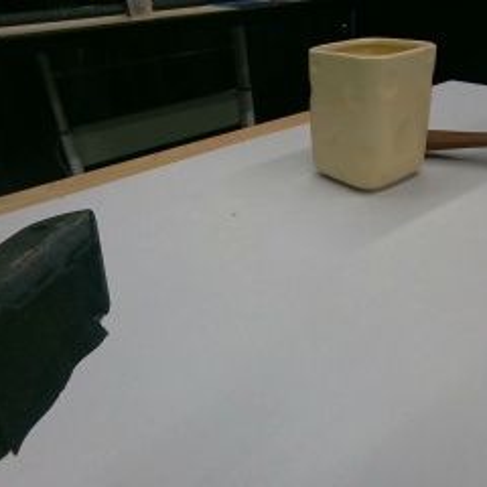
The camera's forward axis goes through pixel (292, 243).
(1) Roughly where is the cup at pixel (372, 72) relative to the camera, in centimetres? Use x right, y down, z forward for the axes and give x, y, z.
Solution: (5.8, -12.5, 31.9)
